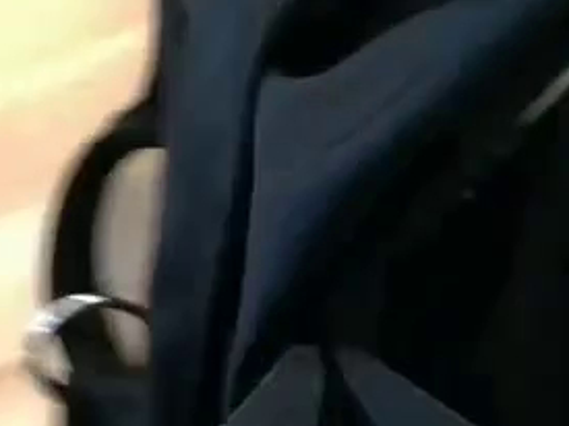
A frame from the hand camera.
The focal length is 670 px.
From the viewpoint of this photo, the spot at pixel (441, 422) is 0.075m away.
The z-distance from the camera to the spot at pixel (94, 354) is 0.209m.
The distance from the camera to the spot at pixel (48, 402) is 0.211m.
The segment joining the spot at pixel (94, 354) and the spot at pixel (563, 170) has a length of 0.160m.
Taking the spot at pixel (526, 29) as the reference, the spot at pixel (512, 315) is farther away by 0.085m.
Along the camera's viewing axis, the spot at pixel (549, 195) is 0.214m out.
The depth of the spot at pixel (563, 170) is 0.215m.
